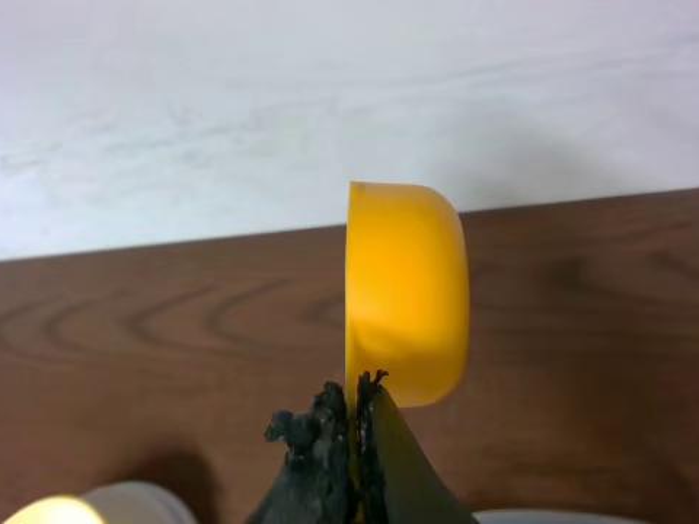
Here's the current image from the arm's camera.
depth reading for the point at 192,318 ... 477 mm
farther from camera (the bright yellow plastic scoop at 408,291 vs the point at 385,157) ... the point at 385,157
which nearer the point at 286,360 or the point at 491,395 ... the point at 491,395
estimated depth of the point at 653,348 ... 361 mm
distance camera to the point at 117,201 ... 495 mm
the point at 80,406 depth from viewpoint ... 447 mm
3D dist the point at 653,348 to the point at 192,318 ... 406 mm
